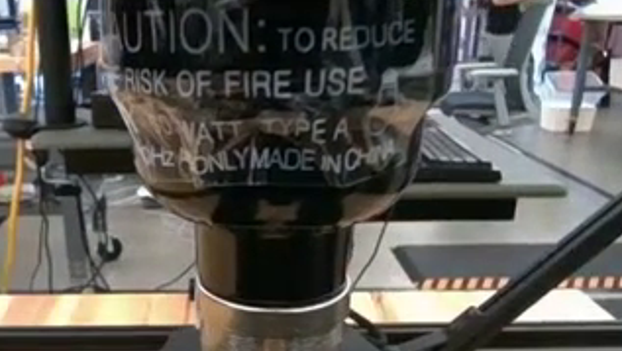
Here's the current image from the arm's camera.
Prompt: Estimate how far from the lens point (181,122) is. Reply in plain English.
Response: Its depth is about 2.7 inches.

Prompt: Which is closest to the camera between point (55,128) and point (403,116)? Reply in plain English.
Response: The closer one is point (403,116).

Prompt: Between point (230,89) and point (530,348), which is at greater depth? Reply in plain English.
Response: Point (530,348), by depth.

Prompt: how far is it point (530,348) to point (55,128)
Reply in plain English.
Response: Around 27.1 inches, point to point.

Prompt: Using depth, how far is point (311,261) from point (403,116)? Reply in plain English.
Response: About 0.8 inches apart.

